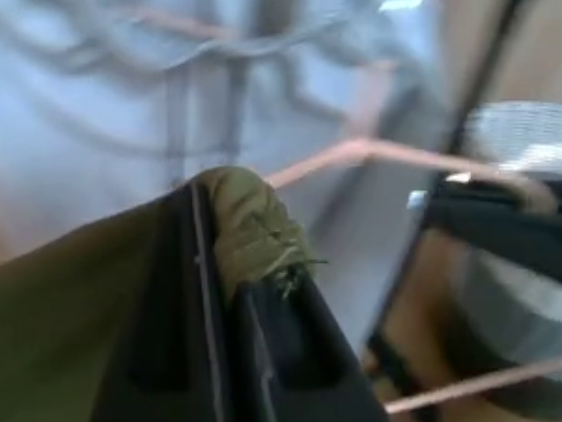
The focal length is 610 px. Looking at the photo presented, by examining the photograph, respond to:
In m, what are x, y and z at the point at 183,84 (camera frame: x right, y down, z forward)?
(-0.072, -0.092, 0.447)

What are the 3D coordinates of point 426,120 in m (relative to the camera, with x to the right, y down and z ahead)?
(0.092, -0.059, 0.430)

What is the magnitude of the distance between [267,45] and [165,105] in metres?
0.140

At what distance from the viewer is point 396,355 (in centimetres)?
126.3

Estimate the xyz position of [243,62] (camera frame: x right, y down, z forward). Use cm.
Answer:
(-2.7, -10.0, 42.1)

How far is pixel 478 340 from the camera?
1131 mm

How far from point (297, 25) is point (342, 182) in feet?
0.513

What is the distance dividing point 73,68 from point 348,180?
0.247 m

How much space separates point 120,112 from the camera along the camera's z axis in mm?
534

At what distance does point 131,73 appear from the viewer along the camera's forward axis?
49.6 centimetres

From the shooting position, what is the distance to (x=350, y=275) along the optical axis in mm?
561

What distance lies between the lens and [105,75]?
51.0 cm

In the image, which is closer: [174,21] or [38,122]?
[174,21]

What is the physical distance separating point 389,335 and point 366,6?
1030mm

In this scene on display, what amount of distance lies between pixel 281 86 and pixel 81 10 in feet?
0.497

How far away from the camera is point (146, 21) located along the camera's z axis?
439 mm

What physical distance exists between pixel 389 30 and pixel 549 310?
71.4 cm

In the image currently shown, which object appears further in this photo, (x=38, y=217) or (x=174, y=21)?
(x=38, y=217)

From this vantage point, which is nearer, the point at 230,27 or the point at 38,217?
the point at 230,27

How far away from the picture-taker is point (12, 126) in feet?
1.853

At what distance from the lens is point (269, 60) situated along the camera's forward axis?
0.419 metres
